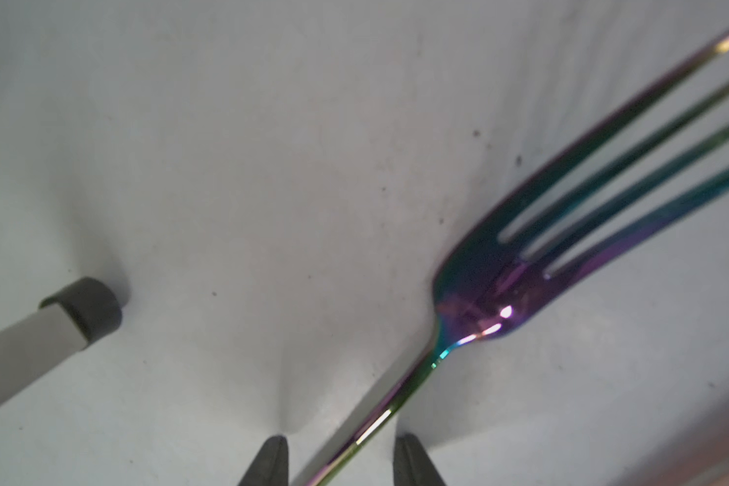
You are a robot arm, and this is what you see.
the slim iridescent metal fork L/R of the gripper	right
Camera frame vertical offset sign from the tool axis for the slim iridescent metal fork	up
